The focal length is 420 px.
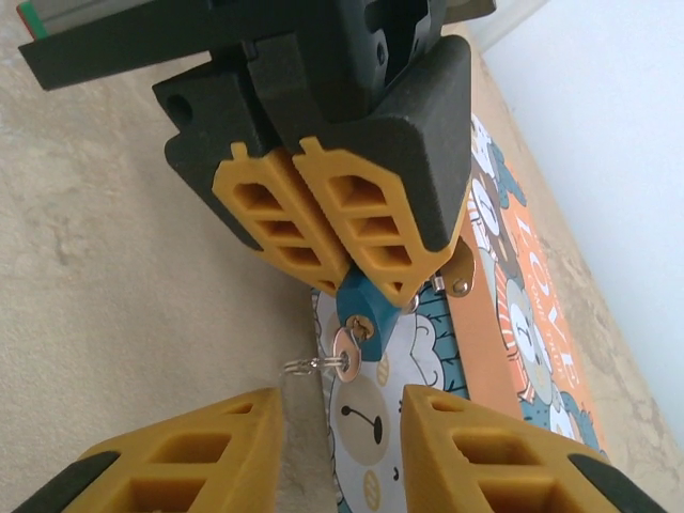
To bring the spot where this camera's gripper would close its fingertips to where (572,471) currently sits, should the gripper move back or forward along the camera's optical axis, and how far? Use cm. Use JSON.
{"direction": "back", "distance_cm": 3.4}

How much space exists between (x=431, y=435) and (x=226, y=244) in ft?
0.466

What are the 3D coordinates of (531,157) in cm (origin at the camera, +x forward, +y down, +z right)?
(52.0, -11.9, 23.9)

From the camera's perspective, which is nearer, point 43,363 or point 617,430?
point 43,363

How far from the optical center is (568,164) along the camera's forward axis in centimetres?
59.0

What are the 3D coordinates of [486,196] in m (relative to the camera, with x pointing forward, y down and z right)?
(0.170, -0.023, 0.059)

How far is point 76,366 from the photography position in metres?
0.136

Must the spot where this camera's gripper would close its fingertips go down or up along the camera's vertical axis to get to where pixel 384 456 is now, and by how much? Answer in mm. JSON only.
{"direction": "down", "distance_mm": 36}

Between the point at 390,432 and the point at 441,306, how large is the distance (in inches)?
1.83

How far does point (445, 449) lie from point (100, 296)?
5.20 inches

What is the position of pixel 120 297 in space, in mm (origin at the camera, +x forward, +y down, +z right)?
(153, 16, -80)

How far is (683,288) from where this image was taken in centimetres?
52.3

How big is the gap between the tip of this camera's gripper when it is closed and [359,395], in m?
0.063

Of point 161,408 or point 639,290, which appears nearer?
point 161,408

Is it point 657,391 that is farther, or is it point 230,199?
point 657,391

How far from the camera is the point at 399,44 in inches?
3.17

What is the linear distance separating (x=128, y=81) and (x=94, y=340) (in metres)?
0.117

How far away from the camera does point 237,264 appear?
19.1 cm

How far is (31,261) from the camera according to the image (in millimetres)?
139

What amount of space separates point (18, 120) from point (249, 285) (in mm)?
106

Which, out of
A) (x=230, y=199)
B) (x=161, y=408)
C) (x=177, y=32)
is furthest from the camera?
(x=161, y=408)

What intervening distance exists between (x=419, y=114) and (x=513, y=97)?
2.126 feet

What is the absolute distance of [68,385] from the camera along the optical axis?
133 millimetres

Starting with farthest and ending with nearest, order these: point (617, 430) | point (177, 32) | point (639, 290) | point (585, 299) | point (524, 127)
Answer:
point (524, 127), point (639, 290), point (585, 299), point (617, 430), point (177, 32)

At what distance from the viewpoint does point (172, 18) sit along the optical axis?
64mm

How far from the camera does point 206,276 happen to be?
17.8 cm

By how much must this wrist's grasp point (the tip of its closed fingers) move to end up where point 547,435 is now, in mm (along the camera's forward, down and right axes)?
(-24, -3, 34)
